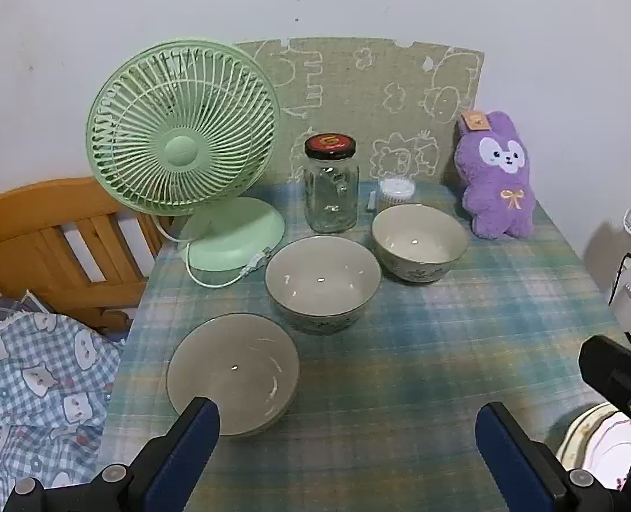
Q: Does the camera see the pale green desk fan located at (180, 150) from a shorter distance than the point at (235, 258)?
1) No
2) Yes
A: 2)
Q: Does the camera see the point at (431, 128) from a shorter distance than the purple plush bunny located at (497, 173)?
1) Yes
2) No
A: 2)
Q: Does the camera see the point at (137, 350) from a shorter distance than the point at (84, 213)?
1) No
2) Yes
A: 2)
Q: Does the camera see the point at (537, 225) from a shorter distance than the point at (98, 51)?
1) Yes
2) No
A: 2)
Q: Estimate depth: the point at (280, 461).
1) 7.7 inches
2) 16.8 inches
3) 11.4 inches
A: 3)
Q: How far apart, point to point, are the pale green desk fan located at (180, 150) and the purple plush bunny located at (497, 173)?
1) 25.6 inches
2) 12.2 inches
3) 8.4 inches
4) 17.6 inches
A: 4)
